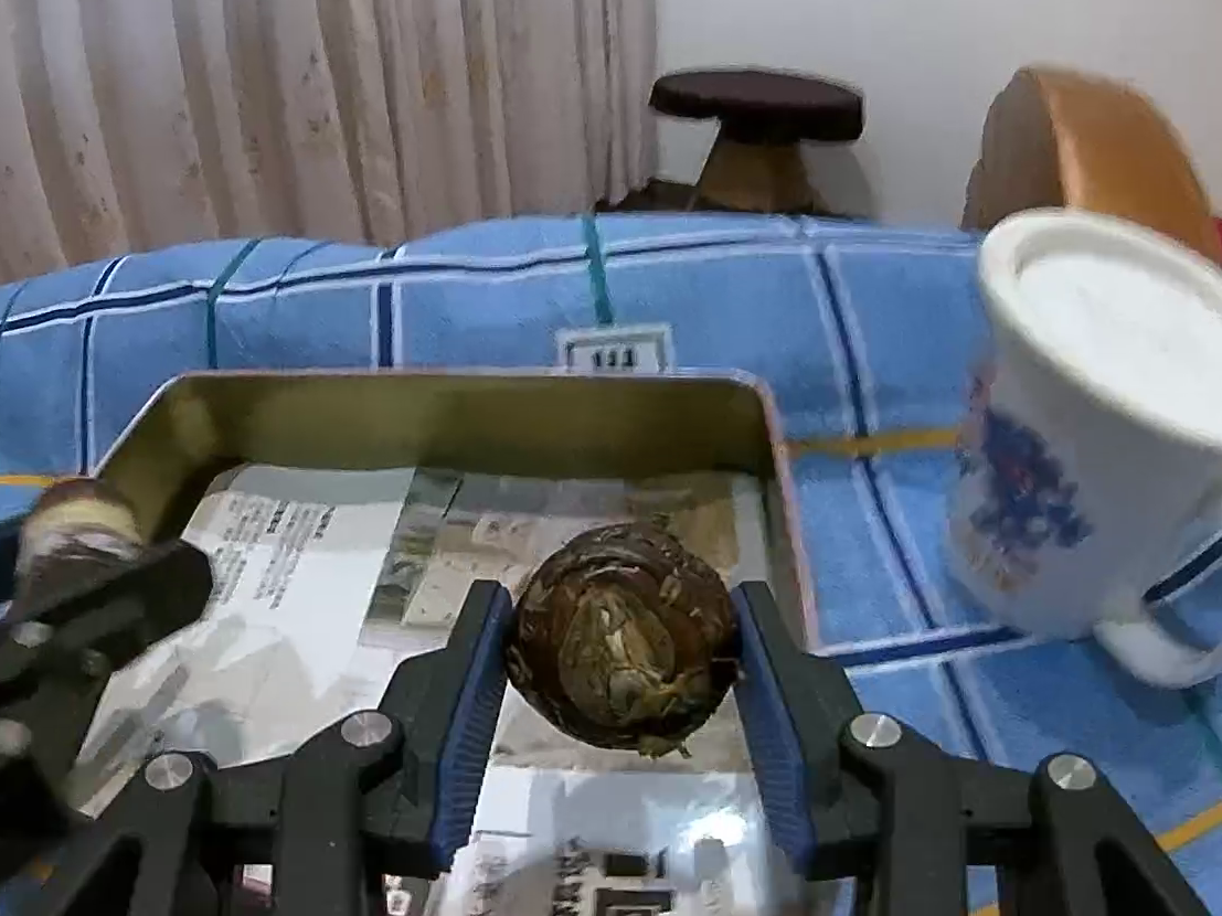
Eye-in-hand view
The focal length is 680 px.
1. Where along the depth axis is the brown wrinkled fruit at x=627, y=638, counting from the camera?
9.9 cm, roughly.
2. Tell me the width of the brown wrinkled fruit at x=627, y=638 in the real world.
Something like 3.7 cm.
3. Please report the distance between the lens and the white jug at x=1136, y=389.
Maybe 10.9 cm.
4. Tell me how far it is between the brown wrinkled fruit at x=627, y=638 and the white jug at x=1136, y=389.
They're about 11.4 cm apart.
